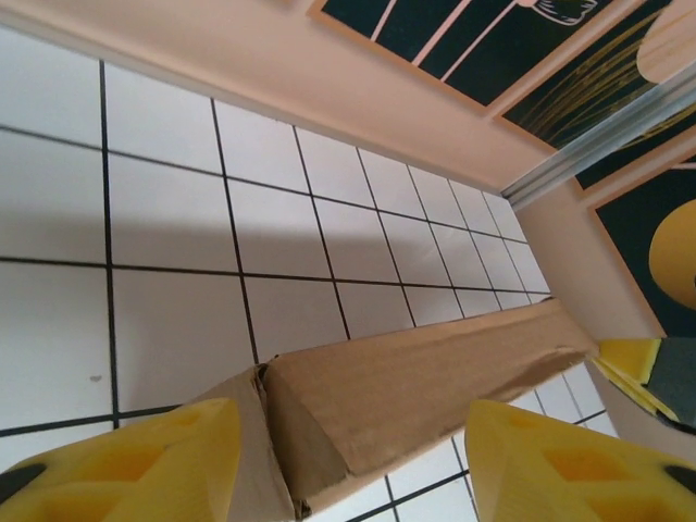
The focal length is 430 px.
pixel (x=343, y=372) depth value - 0.157m
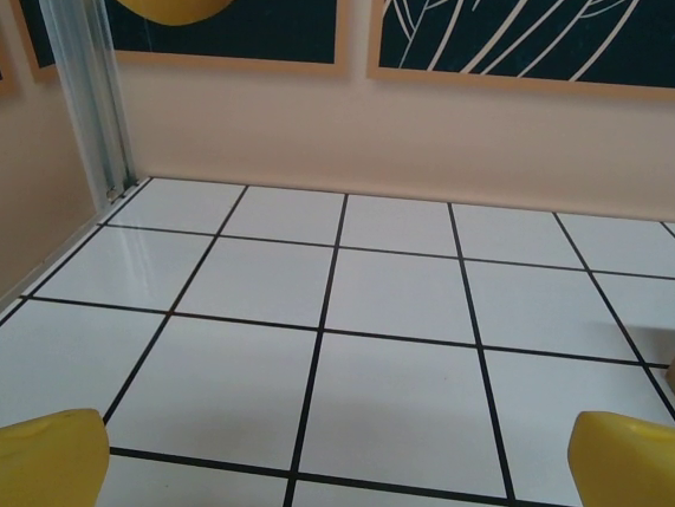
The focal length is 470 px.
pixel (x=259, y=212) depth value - 0.423m
